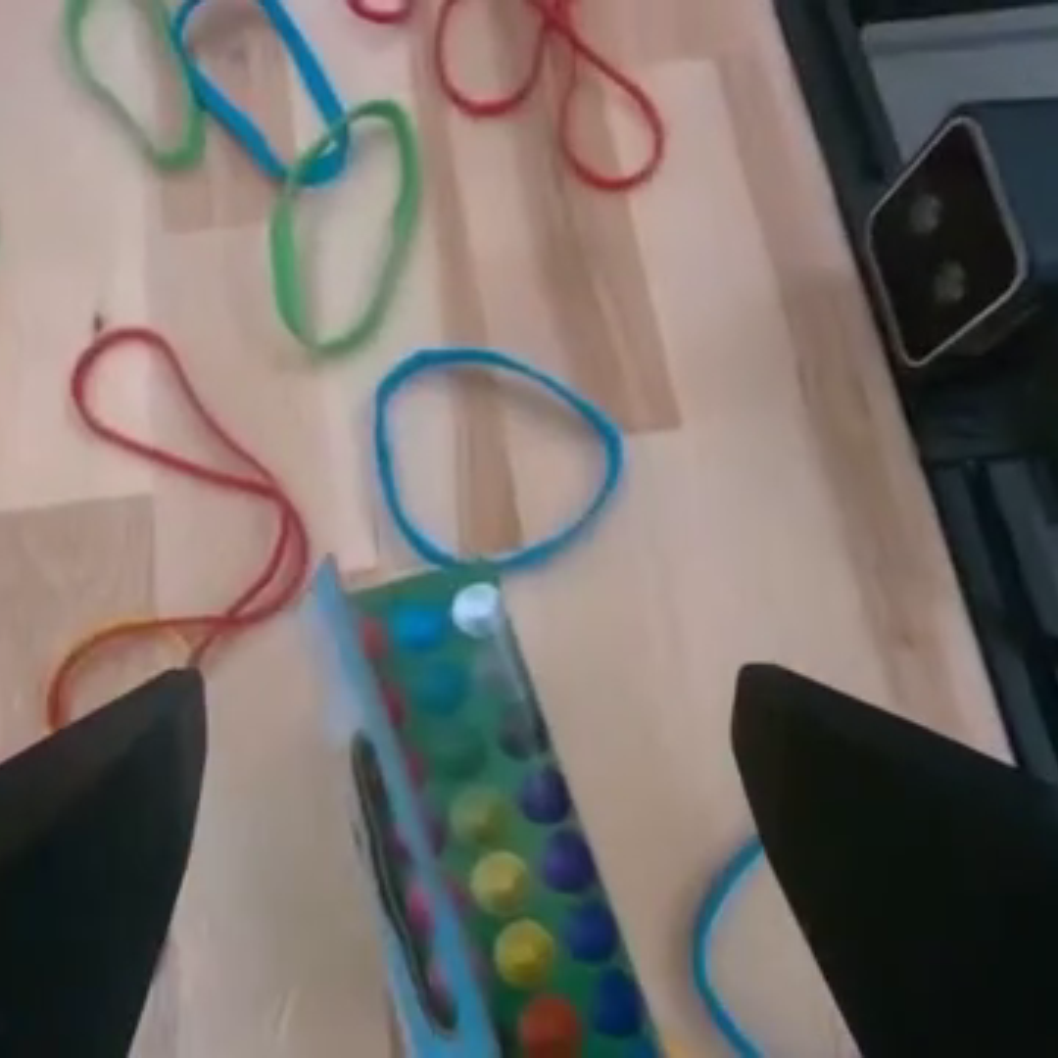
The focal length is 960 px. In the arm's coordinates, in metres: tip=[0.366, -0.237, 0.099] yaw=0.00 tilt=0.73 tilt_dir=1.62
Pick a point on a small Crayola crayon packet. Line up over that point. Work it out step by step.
Small Crayola crayon packet: pixel (459, 853)
Going straight down, the gripper lands at: (479, 716)
Gap right in the image ≈ -0.003 m
Gap up in the image ≈ -0.016 m
Image right, in the arm's axes = (cos(yaw), sin(yaw)) = (cos(0.00), sin(0.00)) = (1.000, 0.000)
Image up, in the arm's axes = (-sin(yaw), cos(yaw)) = (0.000, 1.000)
Move = gap right × image right + gap up × image up = -0.003 × (1.000, 0.000) + (-0.016) × (0.000, 1.000) = (-0.003, -0.016) m
Goal = tip + move = (0.366, -0.237) + (-0.003, -0.016) = (0.363, -0.253) m
Distance to move = √((-0.003)² + (-0.016)²) = 0.016 m
Lined up before the move (within 0.02 m)? 0.016 < 0.02, so yes
